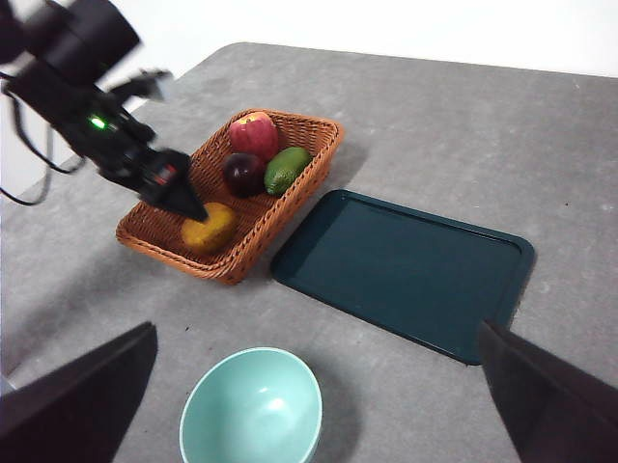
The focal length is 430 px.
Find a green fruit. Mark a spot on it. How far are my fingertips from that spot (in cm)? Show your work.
Where the fingertips would meet: pixel (320, 334), depth ~ 12.3 cm
Green fruit: pixel (286, 166), depth ~ 56.7 cm
Ahead = object depth - fingertip depth = 56.7 - 12.3 = 44.4 cm
Right of the fingertips ~ -4.1 cm
Down from the fingertips ~ -11.3 cm
Distance = sqrt(ahead**2 + right**2 + down**2) = sqrt(44.4**2 + (-4.1)**2 + (-11.3)**2) = 46.0 cm
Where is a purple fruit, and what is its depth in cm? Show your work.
Pixel: (243, 169)
Edges: (244, 153), (244, 197)
Apparent size = 197 - 153 = 44 px
Physical size ~ 5.9 cm
Distance from the camera = focal length * physical size / apparent size = 430 * 5.9 / 44 = 57.7 cm
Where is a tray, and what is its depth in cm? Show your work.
Pixel: (421, 275)
Edges: (305, 220), (513, 309)
Apparent size = sqrt((513 - 305)**2 + (309 - 220)**2) = 226 px
Physical size ~ 26.6 cm
Distance from the camera = focal length * physical size / apparent size = 430 * 26.6 / 226 = 50.6 cm
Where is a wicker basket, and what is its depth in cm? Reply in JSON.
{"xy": [149, 231], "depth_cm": 57.5}
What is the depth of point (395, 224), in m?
0.53
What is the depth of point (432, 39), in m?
0.77
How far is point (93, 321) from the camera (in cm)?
53.1
